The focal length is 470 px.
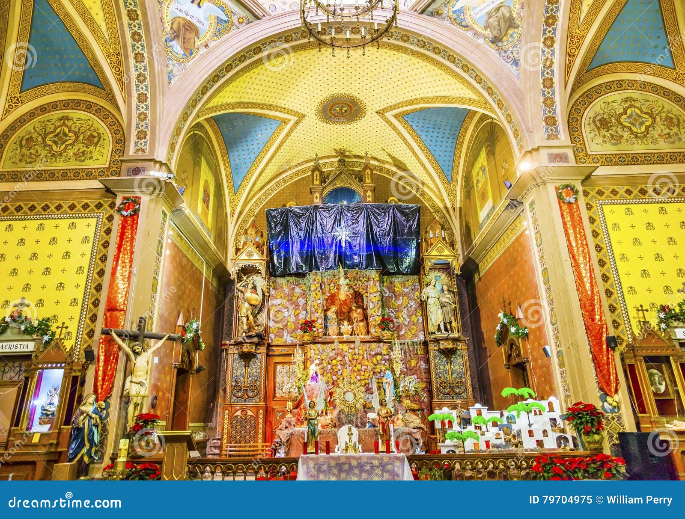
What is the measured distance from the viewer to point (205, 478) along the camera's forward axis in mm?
6582

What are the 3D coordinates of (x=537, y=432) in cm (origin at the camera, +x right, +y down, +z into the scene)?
(362, 321, 865)

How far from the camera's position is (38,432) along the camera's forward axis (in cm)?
895

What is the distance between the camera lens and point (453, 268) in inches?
604

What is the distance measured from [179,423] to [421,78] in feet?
37.5

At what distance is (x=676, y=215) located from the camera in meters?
10.7

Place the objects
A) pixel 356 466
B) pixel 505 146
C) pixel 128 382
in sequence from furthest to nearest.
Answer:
1. pixel 505 146
2. pixel 128 382
3. pixel 356 466

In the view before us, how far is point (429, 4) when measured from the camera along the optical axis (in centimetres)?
1155

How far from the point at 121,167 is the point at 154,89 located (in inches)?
81.9

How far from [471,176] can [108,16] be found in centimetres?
1122

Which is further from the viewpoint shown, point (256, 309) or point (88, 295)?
point (256, 309)

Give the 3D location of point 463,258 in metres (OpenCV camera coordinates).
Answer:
(4.26, -0.03, 16.47)

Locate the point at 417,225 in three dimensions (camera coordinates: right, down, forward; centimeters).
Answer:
(251, -114, 1566)

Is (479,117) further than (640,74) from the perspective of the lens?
Yes

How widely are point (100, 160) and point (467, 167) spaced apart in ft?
36.4

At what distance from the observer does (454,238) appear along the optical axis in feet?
56.1

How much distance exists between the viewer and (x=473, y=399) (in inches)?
540

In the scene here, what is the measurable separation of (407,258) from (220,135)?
7.36m

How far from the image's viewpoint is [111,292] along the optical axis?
966cm

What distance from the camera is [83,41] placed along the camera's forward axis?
1099 centimetres

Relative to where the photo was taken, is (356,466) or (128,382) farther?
(128,382)

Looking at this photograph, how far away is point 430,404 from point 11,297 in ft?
36.5

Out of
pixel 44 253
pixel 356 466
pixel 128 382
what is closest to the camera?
pixel 356 466
